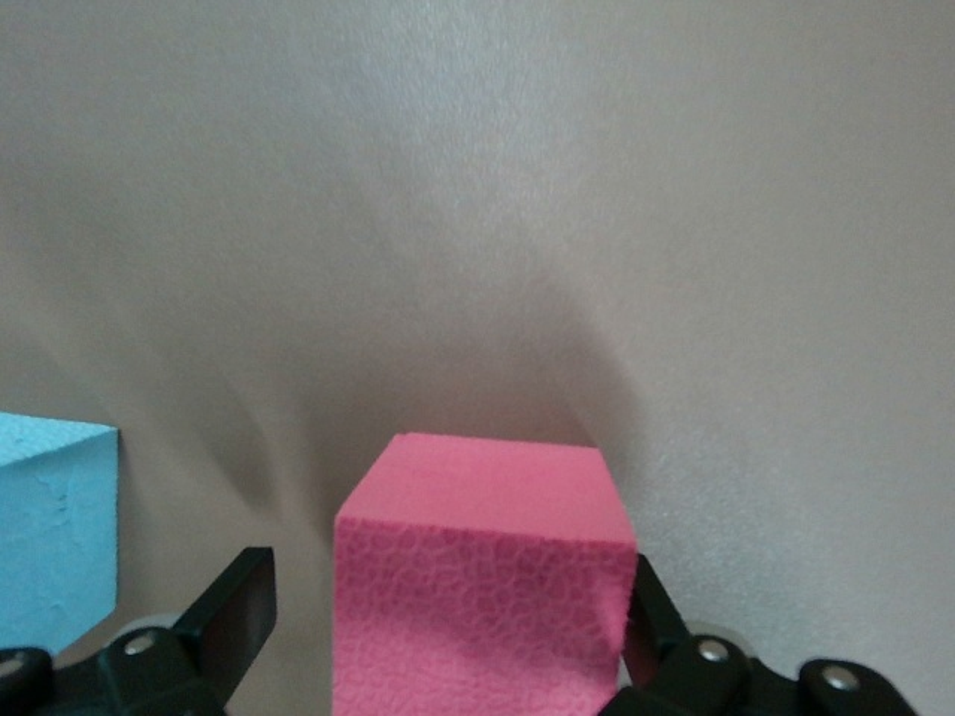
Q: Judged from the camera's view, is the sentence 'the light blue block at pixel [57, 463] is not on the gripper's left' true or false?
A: False
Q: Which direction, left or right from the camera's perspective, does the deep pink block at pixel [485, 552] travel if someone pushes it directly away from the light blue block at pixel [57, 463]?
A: Right
